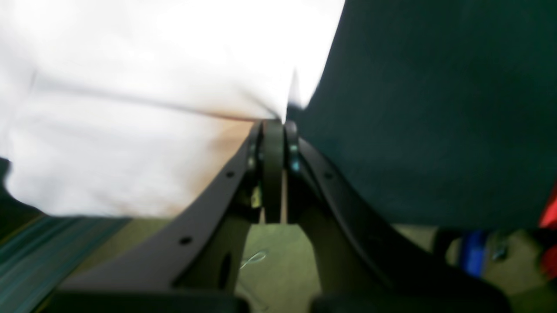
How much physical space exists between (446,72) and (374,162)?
65mm

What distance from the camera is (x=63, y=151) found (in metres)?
0.148

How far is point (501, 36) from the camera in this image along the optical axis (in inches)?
4.82

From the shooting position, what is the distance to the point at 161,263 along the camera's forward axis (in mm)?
52

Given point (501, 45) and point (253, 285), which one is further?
point (253, 285)

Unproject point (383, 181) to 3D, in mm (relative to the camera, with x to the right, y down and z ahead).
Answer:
(70, 16, 161)

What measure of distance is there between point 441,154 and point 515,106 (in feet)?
0.150

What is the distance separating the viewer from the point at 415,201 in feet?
0.540

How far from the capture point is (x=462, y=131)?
0.145 meters

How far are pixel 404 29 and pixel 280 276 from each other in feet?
3.691

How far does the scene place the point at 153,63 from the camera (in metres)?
0.130

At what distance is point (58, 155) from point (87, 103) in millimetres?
41

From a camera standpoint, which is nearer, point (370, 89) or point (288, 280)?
point (370, 89)

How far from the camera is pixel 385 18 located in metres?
0.128

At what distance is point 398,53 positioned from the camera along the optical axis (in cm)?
13.3

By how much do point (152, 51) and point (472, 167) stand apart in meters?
0.204

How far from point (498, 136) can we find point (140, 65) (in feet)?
0.702

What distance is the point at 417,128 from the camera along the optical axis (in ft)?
0.480

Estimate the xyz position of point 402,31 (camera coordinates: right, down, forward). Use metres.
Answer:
(0.067, -0.068, 0.129)

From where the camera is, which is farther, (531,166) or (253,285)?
(253,285)

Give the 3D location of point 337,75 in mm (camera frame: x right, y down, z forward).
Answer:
(34, -47, 139)
